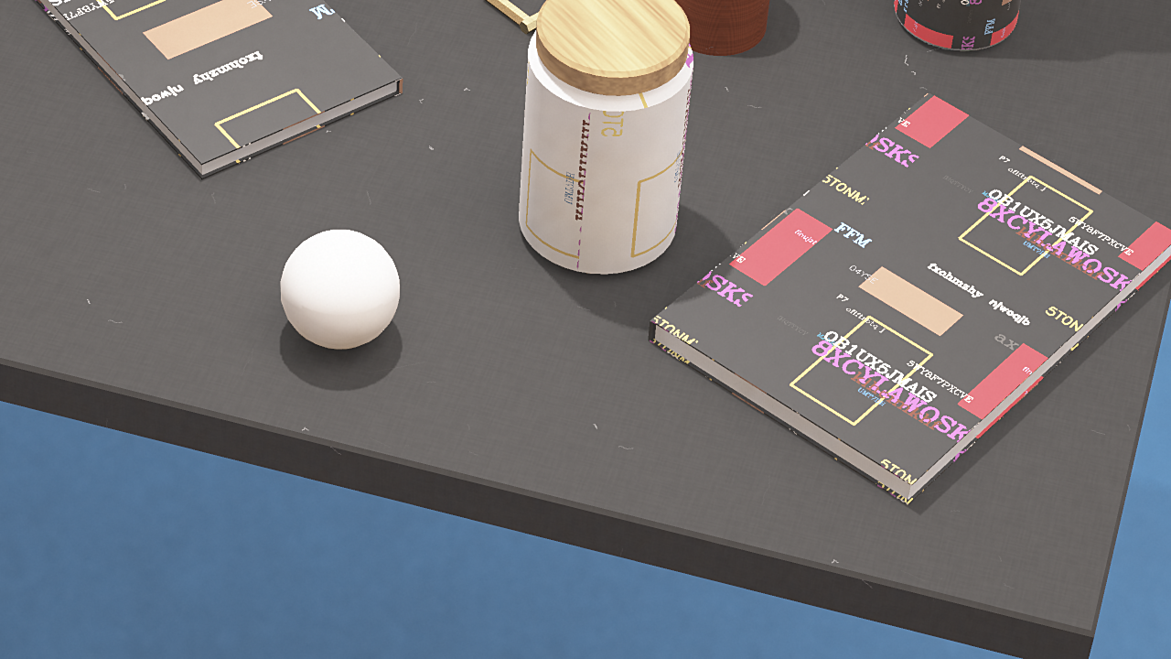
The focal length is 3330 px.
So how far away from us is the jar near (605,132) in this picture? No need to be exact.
Looks like 1.6 m.
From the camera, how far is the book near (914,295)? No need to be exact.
Around 1.6 m.
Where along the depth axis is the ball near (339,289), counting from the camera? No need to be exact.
1.5 m from the camera.
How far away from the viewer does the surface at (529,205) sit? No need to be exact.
I'd say 1.6 m.
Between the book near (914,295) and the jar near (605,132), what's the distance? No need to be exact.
Approximately 0.2 m.
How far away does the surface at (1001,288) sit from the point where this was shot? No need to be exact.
Estimated at 1.6 m.
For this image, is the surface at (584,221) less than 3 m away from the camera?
Yes
